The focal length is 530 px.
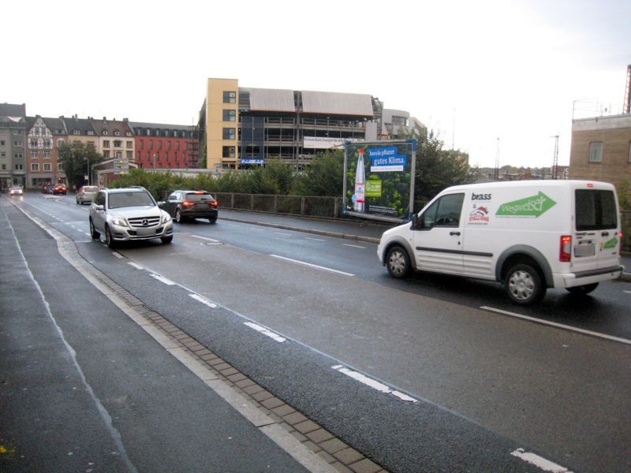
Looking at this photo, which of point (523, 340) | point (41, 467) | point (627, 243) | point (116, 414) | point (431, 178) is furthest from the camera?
point (431, 178)

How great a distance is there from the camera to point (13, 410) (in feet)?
13.9

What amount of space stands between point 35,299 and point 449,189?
7336 millimetres

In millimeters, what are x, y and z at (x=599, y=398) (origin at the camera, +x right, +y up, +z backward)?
(2468, -1407, -4586)

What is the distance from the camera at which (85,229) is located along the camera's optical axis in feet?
71.9

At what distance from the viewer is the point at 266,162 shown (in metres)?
35.2

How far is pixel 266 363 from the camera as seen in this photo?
17.9 feet

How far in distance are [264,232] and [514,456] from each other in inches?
697

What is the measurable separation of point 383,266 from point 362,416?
7761 millimetres

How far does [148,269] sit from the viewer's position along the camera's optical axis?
38.1ft

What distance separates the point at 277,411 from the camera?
4.29m

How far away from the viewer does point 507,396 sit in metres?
4.59

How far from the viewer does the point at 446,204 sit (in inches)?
384

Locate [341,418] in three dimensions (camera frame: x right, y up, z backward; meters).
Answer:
(0.20, -1.43, -4.14)

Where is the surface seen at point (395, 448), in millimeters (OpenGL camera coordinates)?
(557, -1474, -3678)

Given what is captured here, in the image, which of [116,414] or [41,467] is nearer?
[41,467]

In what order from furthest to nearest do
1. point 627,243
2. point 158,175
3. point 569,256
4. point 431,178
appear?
point 158,175
point 431,178
point 627,243
point 569,256

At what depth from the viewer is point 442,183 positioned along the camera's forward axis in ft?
72.3

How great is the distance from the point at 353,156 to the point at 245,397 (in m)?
19.3

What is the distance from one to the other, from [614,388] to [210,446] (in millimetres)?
3640

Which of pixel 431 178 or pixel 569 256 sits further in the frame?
pixel 431 178

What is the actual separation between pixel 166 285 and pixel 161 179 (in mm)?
40300

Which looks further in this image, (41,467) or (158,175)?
(158,175)
